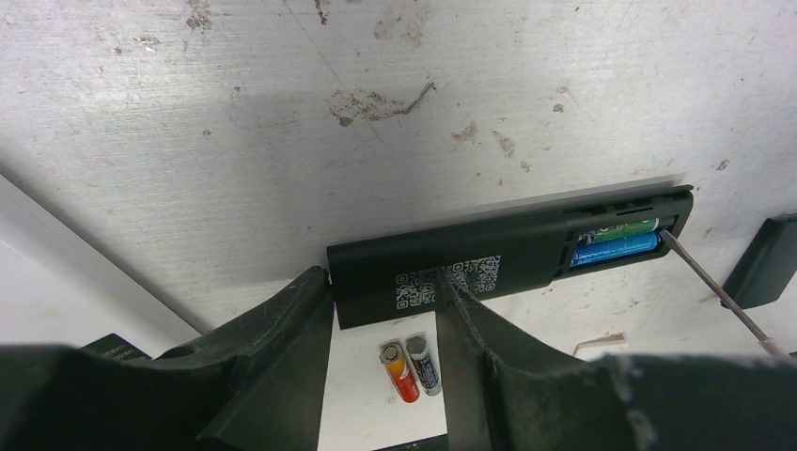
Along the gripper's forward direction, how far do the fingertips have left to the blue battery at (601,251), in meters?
Around 0.021 m forward.

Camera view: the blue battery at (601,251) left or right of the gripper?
Right for the blue battery at (601,251).

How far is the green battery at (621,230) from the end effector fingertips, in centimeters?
I'd put it at 10.1 cm.

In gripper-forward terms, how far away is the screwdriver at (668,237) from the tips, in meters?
Something like 0.027 m.

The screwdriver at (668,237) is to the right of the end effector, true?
yes

